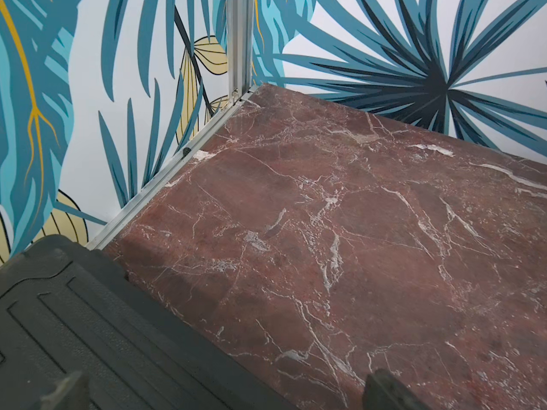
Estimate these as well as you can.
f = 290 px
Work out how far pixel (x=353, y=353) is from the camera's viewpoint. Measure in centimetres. 25.8 centimetres
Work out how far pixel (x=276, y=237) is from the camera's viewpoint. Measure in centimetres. 32.5 centimetres
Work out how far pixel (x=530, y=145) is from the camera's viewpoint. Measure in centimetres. 45.4 centimetres
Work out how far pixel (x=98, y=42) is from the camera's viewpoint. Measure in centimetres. 27.0 centimetres
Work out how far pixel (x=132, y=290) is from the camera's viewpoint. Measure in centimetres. 19.3 centimetres
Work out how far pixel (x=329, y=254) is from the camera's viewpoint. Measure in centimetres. 31.8 centimetres
